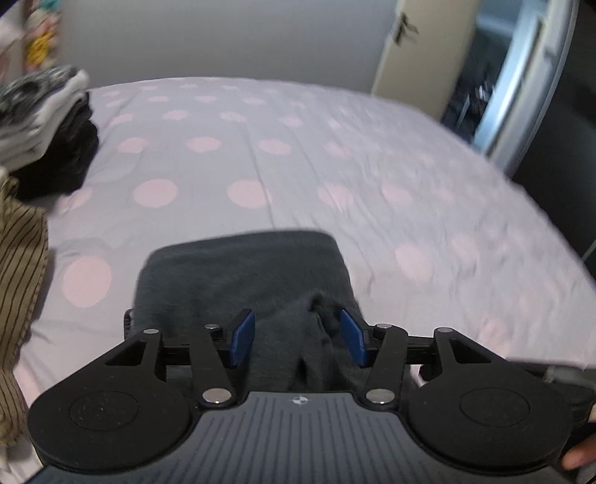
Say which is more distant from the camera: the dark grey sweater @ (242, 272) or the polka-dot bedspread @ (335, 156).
The polka-dot bedspread
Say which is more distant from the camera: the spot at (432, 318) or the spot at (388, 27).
The spot at (388, 27)
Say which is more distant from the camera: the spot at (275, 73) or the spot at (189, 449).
The spot at (275, 73)
